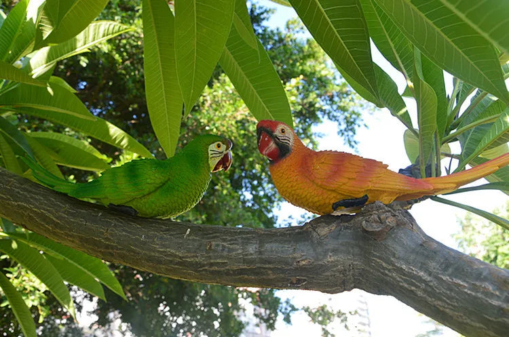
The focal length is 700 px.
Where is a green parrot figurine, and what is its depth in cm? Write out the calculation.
Position in the image: (152, 179)
Endpoints: (38, 179), (229, 165)
Span in pixels = √((229 - 38)² + (179 - 165)²) = 192 px
True span ≈ 23.2 cm
Distance = focal length × true span / span in pixels = 700 × 23.2 / 192 = 84.6 cm
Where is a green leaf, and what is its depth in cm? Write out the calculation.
Position in the image: (92, 129)
Endpoints: (0, 97), (152, 156)
Span in pixels = √((152 - 0)² + (156 - 97)²) = 163 px
True span ≈ 26.7 cm
Distance = focal length × true span / span in pixels = 700 × 26.7 / 163 = 114.7 cm
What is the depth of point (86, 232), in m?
0.833
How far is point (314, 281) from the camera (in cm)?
73.5
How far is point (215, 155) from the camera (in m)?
0.869
